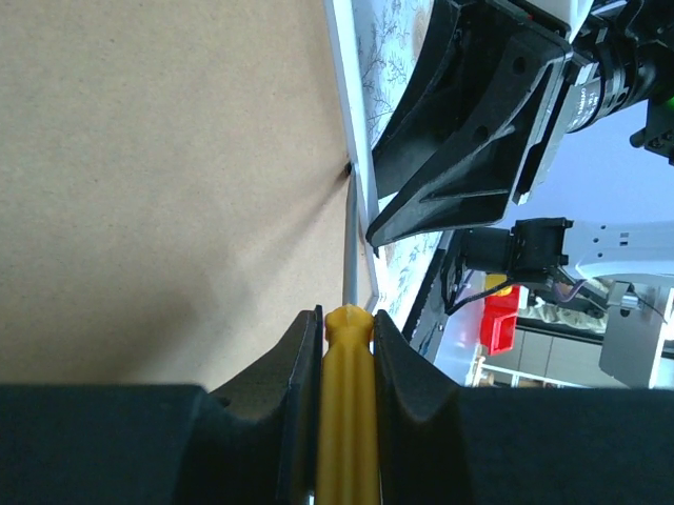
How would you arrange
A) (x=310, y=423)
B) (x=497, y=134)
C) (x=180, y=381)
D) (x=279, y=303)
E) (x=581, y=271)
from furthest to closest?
(x=581, y=271)
(x=497, y=134)
(x=279, y=303)
(x=180, y=381)
(x=310, y=423)

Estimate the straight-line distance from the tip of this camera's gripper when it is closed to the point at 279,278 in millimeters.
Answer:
38

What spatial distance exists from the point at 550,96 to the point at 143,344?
7.40 inches

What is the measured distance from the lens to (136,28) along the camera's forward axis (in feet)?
0.349

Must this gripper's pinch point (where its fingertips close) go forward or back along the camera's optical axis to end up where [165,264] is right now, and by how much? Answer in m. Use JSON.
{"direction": "back", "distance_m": 0.028}

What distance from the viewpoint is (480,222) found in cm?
25.3

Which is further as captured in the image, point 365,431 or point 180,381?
point 180,381

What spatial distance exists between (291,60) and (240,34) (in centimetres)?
3.0

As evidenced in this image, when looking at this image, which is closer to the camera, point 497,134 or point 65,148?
point 65,148

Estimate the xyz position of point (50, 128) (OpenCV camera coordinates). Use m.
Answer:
(-0.056, -0.024, 0.090)

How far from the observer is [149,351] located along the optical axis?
0.395ft

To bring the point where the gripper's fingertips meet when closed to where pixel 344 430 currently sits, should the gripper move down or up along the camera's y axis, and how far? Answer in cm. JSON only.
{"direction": "down", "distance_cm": 1.9}

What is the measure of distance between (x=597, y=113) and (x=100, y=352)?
0.255 meters

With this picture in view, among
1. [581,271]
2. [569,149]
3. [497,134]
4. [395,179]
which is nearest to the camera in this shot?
[497,134]

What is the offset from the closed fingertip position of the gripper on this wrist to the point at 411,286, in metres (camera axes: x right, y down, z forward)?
(0.069, 0.013, 0.289)

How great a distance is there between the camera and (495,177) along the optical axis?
9.28 inches

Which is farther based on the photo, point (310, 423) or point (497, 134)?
point (497, 134)

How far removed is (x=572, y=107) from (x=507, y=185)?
4.7cm

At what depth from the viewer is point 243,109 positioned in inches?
5.67

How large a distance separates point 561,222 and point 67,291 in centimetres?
56.0

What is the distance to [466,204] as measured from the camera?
25.1 cm

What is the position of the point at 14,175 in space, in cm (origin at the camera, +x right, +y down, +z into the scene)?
(-6.0, -1.4, 8.5)

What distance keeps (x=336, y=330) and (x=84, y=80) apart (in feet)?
0.283

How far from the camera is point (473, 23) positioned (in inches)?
8.52

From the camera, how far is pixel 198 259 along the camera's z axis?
0.437ft

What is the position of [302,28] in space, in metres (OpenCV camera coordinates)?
(-0.013, -0.083, 0.168)

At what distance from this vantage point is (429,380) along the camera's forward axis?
85 mm
